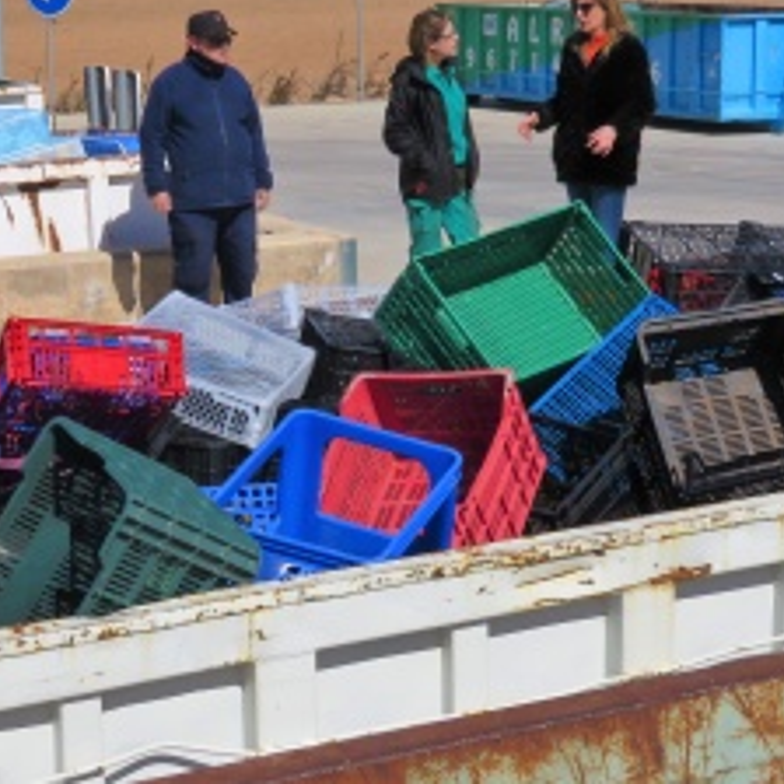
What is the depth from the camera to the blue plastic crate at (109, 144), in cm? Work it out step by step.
Edges: (82, 145), (139, 143)
Physical size across the view ≈ 34.9 cm
Apparent size = √((139 - 82)² + (145 - 143)²) = 57 px
Focal length ≈ 2090 px
Depth = focal length · physical size / apparent size = 2090 · 34.9 / 57 = 1279.7 cm
